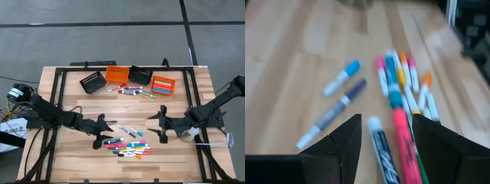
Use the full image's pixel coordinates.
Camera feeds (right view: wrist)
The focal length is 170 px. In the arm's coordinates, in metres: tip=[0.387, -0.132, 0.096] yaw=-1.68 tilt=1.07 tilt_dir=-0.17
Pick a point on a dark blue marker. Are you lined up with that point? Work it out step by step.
Dark blue marker: at (382, 150)
Going straight down, the gripper lands at: (372, 171)
Error right in the picture ≈ 0.009 m
Error up in the picture ≈ 0.017 m
Picture right, in the arm's axes = (cos(yaw), sin(yaw)) = (cos(-1.68), sin(-1.68)) = (-0.109, -0.994)
Picture up, in the arm's axes = (-sin(yaw), cos(yaw)) = (0.994, -0.109)
Move = error right * picture right + error up * picture up = 0.009 * (-0.109, -0.994) + 0.017 * (0.994, -0.109) = (0.016, -0.011) m
Goal = tip + move = (0.387, -0.132) + (0.016, -0.011) = (0.403, -0.143) m
Distance to move = sqrt(0.016^2 + (-0.011)^2) = 0.019 m
Lined up (within 0.02 m)? 0.019 < 0.02, so yes
